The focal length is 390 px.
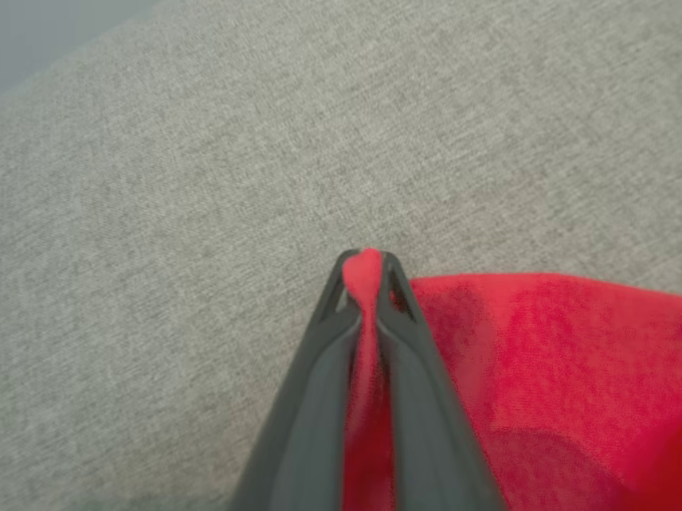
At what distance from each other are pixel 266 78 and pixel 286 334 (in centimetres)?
8.2

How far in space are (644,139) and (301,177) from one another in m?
0.093

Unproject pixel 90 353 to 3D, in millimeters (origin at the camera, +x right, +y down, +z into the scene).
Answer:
(-69, 27, 109)

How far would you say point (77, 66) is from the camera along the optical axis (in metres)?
0.145

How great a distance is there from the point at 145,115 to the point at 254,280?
0.072 metres

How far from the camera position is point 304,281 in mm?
104

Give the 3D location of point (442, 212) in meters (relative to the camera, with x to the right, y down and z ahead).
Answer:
(0.027, -0.011, 0.102)

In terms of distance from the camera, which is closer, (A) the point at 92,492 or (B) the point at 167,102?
(A) the point at 92,492

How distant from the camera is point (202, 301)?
0.353ft

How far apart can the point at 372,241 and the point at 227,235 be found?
1.63 inches

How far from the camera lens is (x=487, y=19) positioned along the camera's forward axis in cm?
11.6

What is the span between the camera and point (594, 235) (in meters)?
0.094

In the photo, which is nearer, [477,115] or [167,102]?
[477,115]

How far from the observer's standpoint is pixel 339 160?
0.365 feet

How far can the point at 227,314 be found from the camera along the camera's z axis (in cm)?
10.5

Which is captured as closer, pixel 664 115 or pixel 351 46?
pixel 664 115

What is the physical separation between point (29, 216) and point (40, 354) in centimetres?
4.6

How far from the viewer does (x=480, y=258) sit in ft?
0.319

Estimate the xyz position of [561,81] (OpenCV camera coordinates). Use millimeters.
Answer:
(63, -50, 106)

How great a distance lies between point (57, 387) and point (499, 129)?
141mm

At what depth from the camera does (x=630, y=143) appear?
3.87 inches
